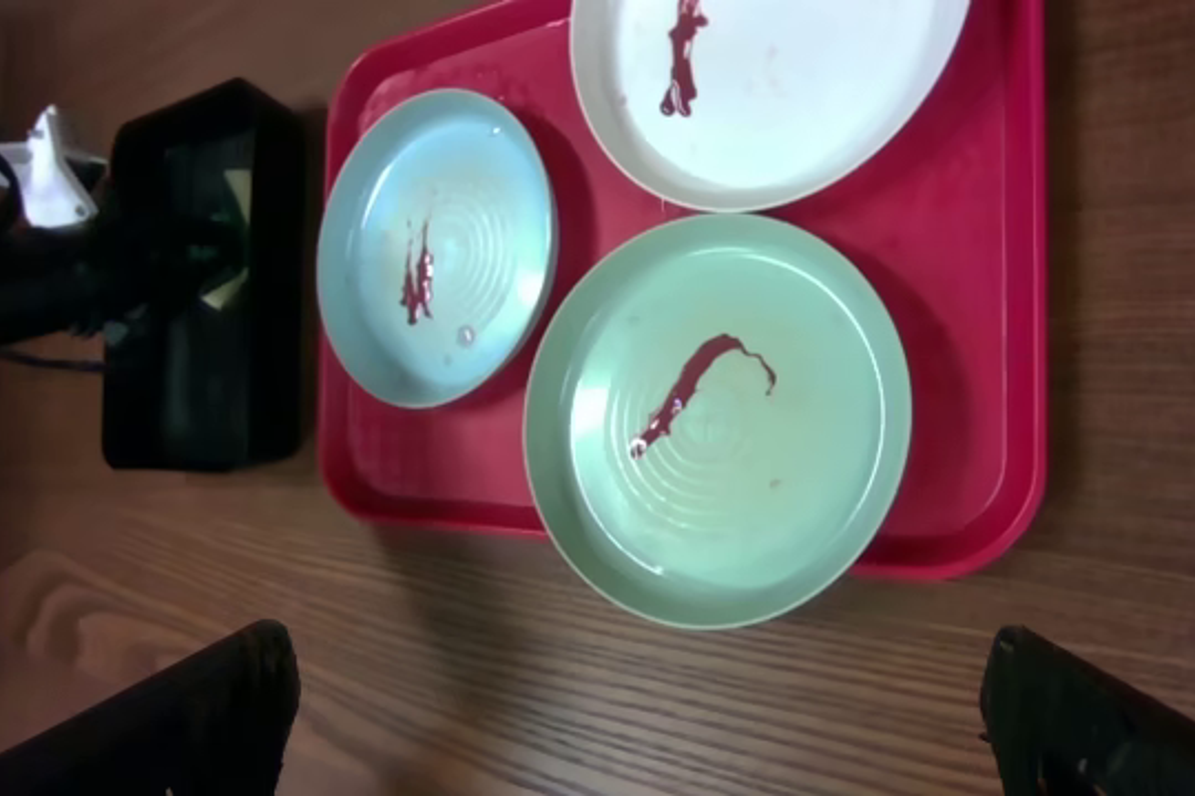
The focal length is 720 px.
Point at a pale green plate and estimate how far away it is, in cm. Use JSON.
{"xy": [718, 416], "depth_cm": 33.3}
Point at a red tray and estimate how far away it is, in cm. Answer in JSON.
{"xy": [979, 474], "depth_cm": 29.0}
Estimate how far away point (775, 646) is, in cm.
32.9
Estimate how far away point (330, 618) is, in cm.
47.2
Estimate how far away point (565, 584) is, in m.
0.385
